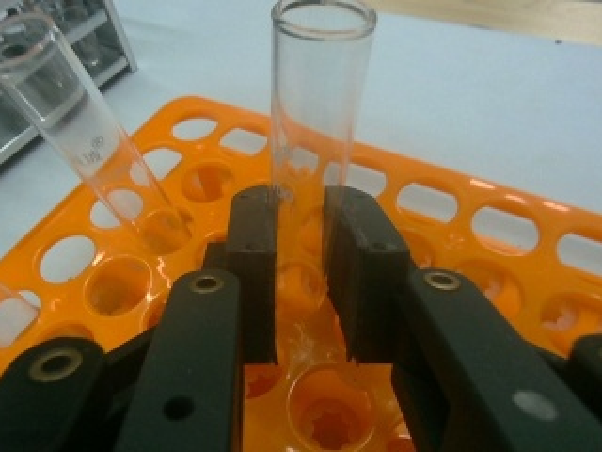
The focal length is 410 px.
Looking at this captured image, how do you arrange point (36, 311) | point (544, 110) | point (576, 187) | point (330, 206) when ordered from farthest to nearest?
point (544, 110) > point (576, 187) > point (36, 311) > point (330, 206)

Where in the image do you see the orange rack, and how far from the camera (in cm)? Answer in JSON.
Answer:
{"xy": [522, 202], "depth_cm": 12.5}

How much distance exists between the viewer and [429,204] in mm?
187

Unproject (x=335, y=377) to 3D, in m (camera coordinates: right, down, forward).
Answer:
(0.008, 0.036, 0.097)

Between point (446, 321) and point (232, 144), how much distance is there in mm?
112

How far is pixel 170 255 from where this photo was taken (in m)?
0.119

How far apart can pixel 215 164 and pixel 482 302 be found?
3.90 inches

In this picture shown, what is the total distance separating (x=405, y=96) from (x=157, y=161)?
0.490ft

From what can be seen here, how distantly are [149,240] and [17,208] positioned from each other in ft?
0.428

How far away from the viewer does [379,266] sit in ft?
0.253

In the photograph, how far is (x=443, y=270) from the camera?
0.079 meters

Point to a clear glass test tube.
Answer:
(320, 93)

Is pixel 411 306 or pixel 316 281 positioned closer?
pixel 411 306

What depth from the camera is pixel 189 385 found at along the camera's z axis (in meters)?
0.051

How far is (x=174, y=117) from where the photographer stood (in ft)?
0.518

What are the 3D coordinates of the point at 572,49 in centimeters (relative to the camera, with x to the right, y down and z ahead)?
(16.1, -10.4, 25.4)

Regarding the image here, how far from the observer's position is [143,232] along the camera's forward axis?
0.365 ft

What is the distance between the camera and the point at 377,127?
0.724 ft

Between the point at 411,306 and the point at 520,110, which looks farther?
the point at 520,110
